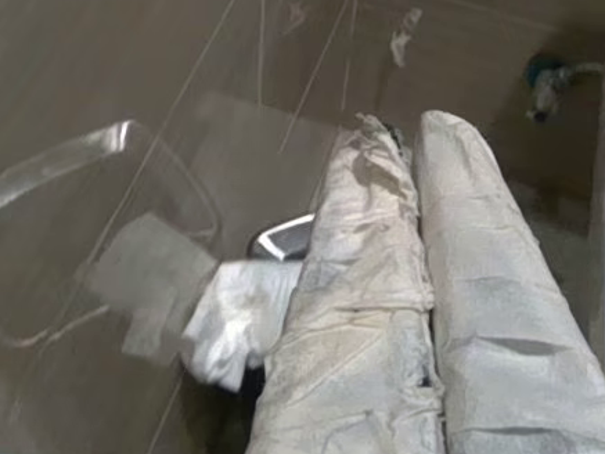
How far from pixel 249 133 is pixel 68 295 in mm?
320

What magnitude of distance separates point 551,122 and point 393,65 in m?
0.22

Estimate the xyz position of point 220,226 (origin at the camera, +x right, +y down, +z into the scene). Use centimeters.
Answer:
(-6.7, 0.0, 73.3)

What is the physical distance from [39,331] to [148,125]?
125 mm

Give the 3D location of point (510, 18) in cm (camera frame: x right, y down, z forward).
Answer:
(24.5, -24.7, 105.3)

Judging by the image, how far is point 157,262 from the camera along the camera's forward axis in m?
0.59

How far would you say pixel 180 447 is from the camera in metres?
0.85

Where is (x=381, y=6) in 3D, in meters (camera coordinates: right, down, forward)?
(0.095, -0.270, 1.092)

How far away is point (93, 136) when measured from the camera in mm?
408

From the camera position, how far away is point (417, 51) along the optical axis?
114.1cm

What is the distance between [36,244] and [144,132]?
11.3 centimetres

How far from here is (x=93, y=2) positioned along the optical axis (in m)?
0.36

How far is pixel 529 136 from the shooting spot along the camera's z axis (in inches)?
47.53

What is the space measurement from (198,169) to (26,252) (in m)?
0.25

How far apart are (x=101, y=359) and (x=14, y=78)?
0.25 meters

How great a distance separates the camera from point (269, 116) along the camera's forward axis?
793mm

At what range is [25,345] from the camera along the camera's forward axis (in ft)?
1.34

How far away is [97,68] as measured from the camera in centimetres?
38.6
